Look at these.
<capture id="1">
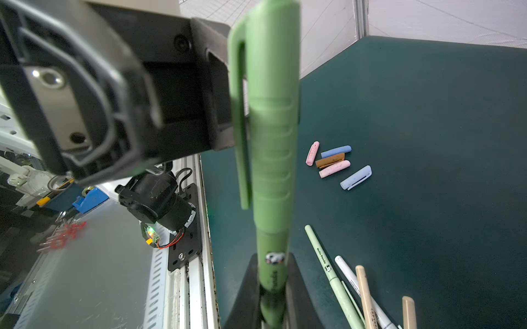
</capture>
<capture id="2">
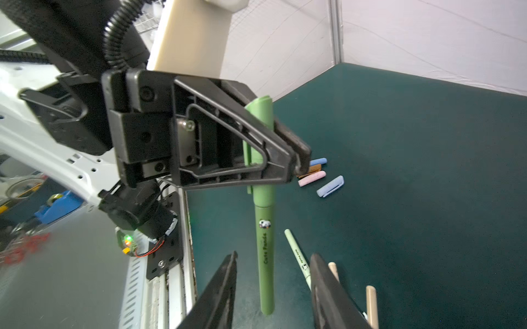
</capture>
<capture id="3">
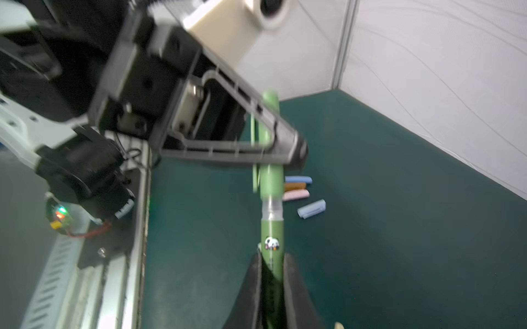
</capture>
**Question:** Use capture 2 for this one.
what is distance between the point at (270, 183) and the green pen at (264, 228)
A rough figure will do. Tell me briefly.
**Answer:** Roughly 0.03 m in a straight line.

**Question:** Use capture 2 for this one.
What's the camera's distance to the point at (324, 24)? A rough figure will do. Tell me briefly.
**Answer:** Roughly 0.70 m from the viewpoint.

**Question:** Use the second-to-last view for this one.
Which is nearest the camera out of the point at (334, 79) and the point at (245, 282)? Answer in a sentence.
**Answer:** The point at (245, 282) is closer.

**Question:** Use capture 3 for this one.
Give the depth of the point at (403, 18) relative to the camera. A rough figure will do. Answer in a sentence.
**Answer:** It's about 0.52 m away.

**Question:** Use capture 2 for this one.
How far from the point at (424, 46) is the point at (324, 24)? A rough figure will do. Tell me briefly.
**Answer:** Around 0.35 m.

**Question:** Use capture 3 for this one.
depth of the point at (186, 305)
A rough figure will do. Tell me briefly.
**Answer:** Looks like 0.25 m.

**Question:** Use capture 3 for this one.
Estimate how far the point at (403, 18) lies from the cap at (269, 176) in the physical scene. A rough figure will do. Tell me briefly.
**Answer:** About 0.68 m apart.

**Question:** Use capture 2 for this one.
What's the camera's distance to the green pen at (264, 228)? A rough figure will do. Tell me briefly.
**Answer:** About 0.11 m from the camera.

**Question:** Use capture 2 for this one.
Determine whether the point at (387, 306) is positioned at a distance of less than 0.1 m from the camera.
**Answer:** Nope

